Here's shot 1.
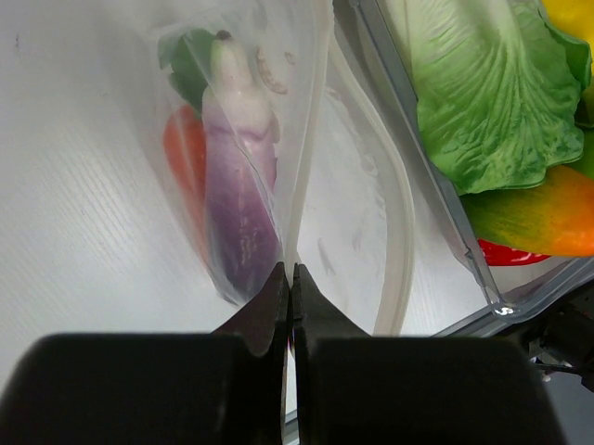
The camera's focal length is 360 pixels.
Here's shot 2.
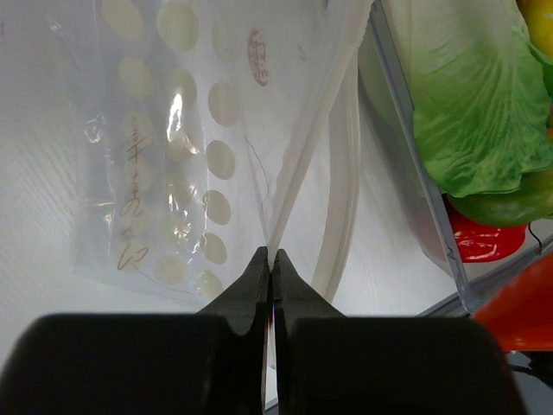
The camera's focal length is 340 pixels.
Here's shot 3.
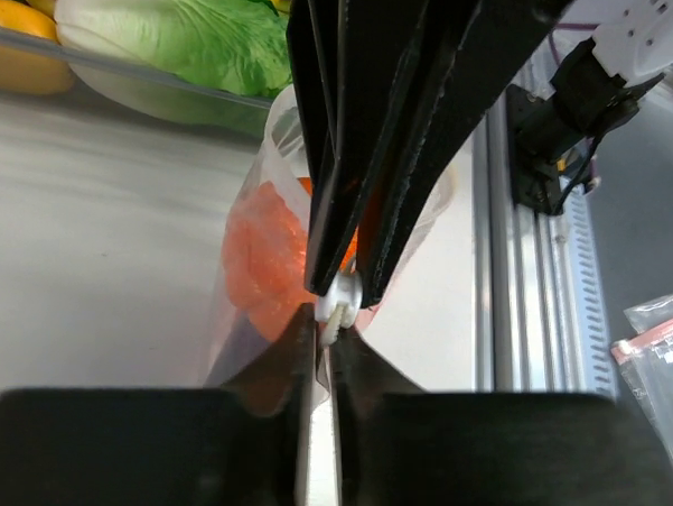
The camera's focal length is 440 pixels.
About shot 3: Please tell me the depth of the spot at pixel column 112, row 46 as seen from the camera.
29.0 centimeters.
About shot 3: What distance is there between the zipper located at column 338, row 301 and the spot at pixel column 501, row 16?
6.9 centimeters.
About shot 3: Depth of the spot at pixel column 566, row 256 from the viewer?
49.5 centimeters.
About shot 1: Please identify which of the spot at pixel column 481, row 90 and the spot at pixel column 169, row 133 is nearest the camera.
The spot at pixel column 481, row 90.
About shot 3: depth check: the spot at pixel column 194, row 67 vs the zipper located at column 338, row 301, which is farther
The spot at pixel column 194, row 67.
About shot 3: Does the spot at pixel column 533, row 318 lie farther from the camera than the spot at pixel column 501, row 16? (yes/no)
Yes.
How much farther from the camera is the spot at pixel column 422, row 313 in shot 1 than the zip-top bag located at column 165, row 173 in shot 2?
15.9 centimeters.
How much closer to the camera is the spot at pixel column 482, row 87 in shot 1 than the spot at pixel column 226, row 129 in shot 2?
3.8 centimeters.
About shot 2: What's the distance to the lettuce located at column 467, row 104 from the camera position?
19.7 centimeters.
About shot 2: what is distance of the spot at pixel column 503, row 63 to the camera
18.7 centimeters.
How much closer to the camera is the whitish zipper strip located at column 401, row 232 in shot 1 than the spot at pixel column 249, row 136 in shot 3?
6.6 centimeters.
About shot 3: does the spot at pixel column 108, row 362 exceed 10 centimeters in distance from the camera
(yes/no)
Yes.
